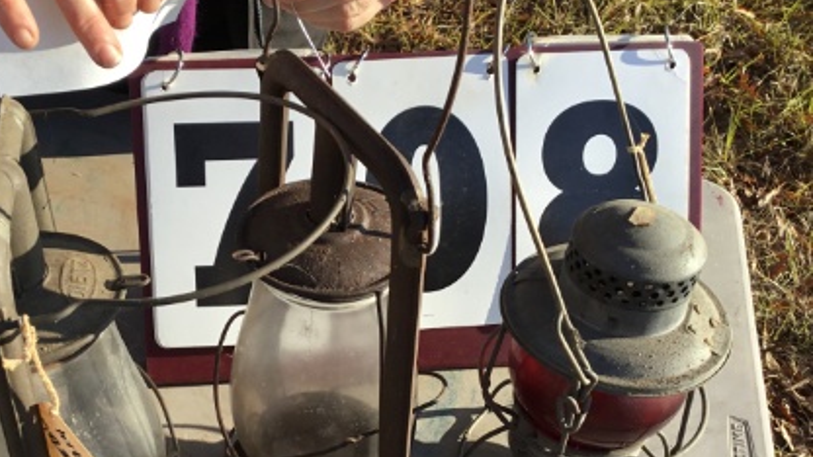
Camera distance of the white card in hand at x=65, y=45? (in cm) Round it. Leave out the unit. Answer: 115
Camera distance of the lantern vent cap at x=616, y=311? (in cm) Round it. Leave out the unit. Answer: 101
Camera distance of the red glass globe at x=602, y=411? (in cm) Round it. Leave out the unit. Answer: 105
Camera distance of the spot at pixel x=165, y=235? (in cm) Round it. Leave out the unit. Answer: 125
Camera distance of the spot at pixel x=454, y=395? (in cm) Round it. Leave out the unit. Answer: 127
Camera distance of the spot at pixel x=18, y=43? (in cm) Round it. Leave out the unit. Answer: 110
